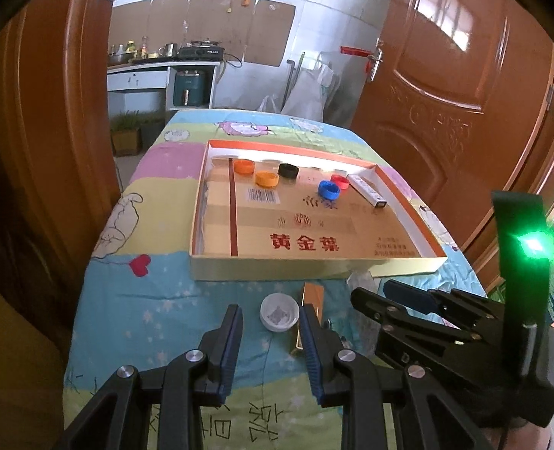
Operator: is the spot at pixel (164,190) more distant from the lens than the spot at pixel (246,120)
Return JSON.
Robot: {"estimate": false}
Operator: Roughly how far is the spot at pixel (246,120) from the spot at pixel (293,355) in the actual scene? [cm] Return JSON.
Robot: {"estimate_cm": 53.6}
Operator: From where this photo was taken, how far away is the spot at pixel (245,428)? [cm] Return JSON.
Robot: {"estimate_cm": 10.6}
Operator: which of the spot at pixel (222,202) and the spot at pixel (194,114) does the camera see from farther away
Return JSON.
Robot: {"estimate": "spot at pixel (194,114)"}
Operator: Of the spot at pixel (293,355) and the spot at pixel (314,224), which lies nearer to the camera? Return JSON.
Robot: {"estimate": "spot at pixel (293,355)"}
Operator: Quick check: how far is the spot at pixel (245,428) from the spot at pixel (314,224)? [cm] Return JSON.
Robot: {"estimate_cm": 21.4}
